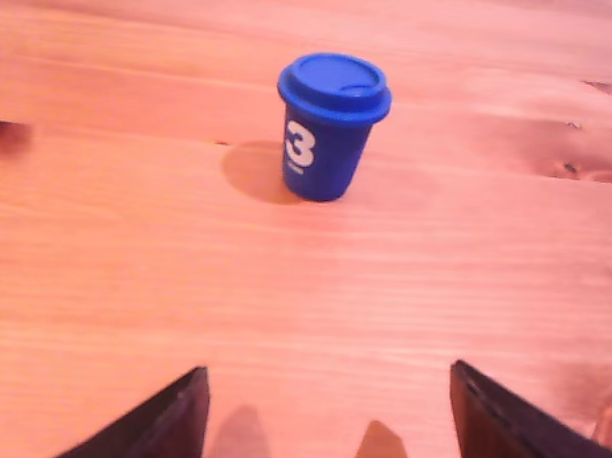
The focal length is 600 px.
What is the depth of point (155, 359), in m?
0.15
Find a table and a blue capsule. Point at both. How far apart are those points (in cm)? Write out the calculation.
Table: at (76, 272), depth ≈ 16.7 cm
Blue capsule: at (329, 126), depth ≈ 18.0 cm
Gap across the image ≈ 8.3 cm
Depth gap = 18.0 - 16.7 = 1.3 cm
Total distance = √(gap across the image² + depth gap²) = √(8.3² + 1.3²) = 8.4 cm
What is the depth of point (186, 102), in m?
0.24
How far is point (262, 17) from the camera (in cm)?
31.0
